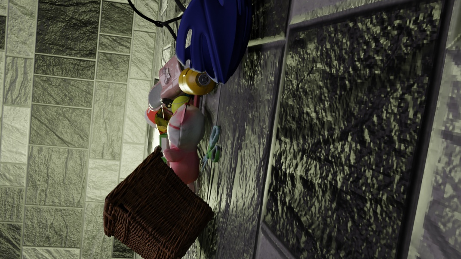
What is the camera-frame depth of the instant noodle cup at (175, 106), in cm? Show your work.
Opposite edges: (150, 125), (186, 94)
True size across the line of sight ≈ 16.4 cm
Size in the image = √((186 − 150)² + (125 − 94)²) = 48 px
Focal length ≈ 390 px
Depth = focal length × true size / size in the image = 390 × 16.4 / 48 = 133.2 cm
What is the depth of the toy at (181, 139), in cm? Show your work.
Opposite edges: (189, 103), (180, 178)
True size across the line of sight ≈ 18.2 cm
Size in the image = √((189 − 180)² + (178 − 103)²) = 76 px
Depth = focal length × true size / size in the image = 390 × 18.2 / 76 = 93.4 cm
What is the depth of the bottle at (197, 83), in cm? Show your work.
Opposite edges: (178, 83), (216, 83)
True size across the line of sight ≈ 8.9 cm
Size in the image = 216 − 178 = 38 px
Depth = focal length × true size / size in the image = 390 × 8.9 / 38 = 91.3 cm
